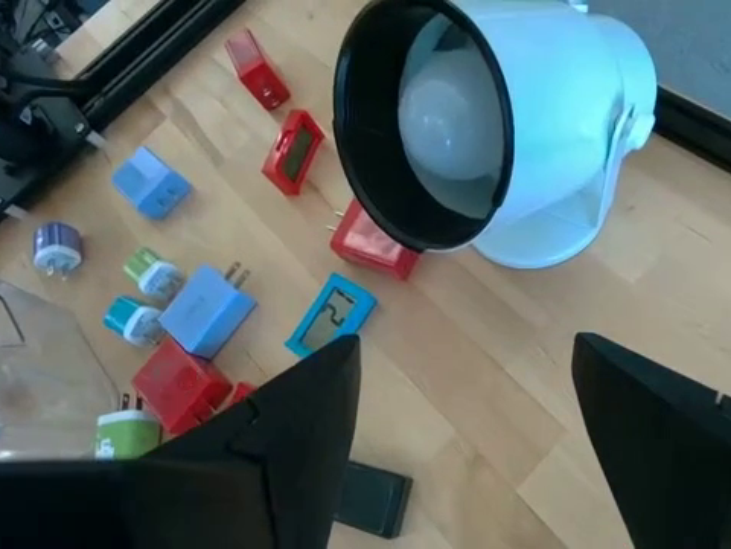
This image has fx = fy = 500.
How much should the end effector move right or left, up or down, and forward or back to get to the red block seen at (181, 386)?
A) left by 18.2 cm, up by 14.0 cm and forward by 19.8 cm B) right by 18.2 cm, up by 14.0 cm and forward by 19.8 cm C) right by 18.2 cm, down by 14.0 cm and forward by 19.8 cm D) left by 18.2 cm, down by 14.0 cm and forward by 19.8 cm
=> D
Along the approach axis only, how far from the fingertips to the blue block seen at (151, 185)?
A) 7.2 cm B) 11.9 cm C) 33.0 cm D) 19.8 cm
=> C
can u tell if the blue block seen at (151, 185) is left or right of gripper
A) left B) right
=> A
